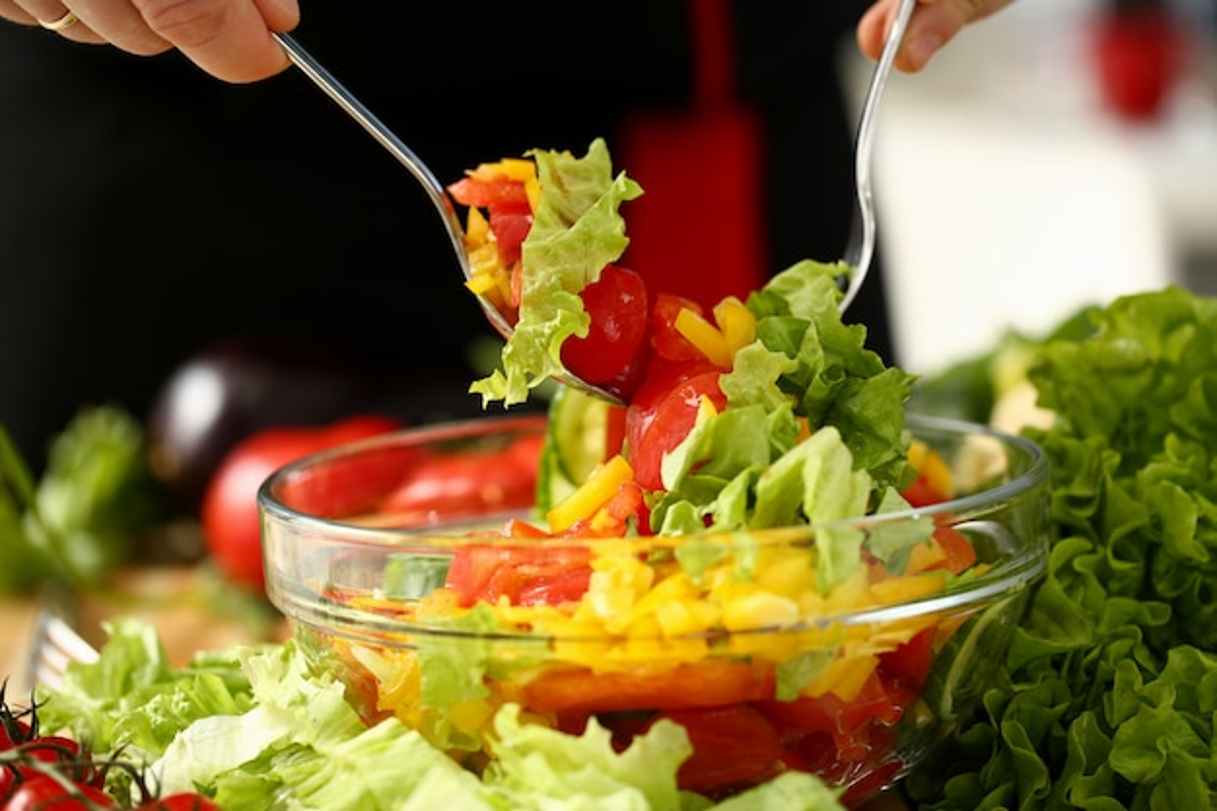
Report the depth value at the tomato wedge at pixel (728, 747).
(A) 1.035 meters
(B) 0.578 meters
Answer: B
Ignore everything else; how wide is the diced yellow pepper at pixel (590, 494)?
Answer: 0.007 meters.
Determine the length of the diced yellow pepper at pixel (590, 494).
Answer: 0.026 meters.
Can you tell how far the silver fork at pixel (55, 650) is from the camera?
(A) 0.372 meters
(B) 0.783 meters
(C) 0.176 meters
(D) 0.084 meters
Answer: B
